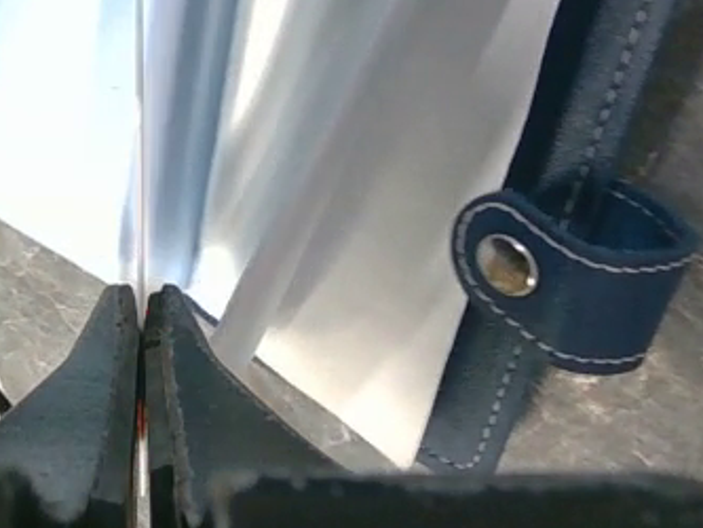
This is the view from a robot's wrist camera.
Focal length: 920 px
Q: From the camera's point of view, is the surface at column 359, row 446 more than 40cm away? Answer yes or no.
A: no
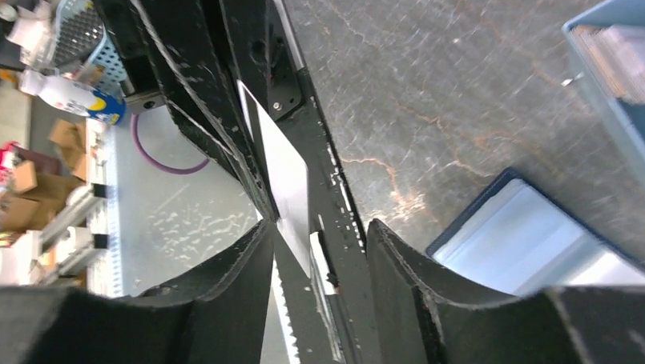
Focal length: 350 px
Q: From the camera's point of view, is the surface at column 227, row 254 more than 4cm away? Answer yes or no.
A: yes
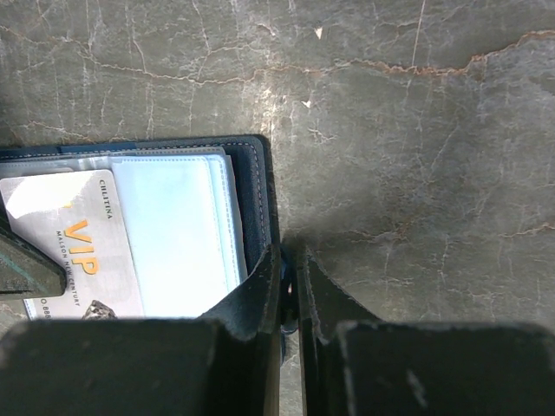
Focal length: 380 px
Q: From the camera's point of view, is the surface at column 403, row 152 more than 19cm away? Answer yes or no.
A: no
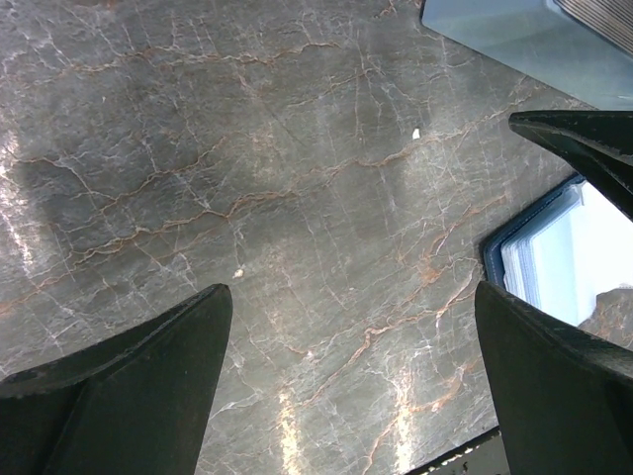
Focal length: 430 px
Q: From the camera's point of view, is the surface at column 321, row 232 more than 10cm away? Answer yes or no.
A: yes
